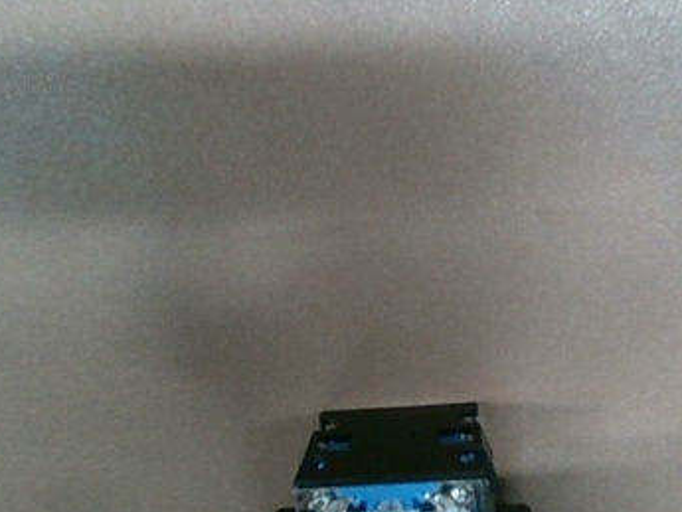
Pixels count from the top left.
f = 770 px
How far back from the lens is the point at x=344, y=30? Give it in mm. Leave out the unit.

127

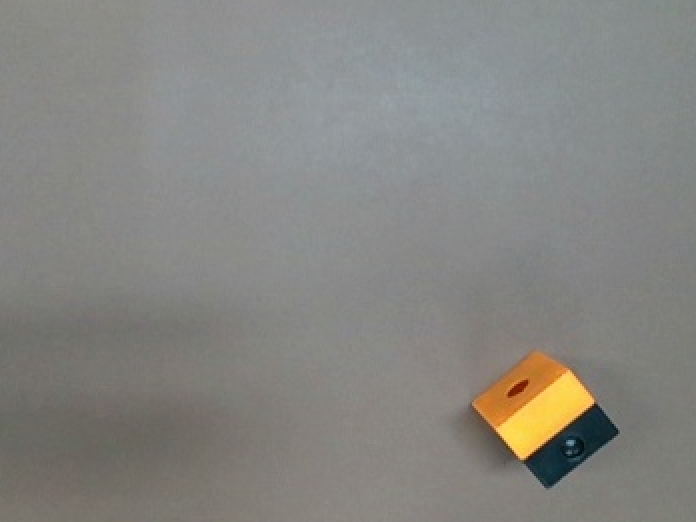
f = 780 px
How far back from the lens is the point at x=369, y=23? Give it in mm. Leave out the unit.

623

